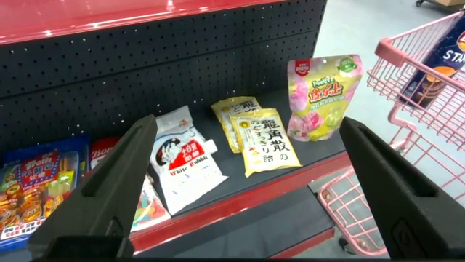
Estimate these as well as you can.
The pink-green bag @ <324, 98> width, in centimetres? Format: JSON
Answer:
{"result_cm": 15.4}
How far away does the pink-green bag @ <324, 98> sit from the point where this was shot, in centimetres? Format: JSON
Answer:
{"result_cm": 53.9}
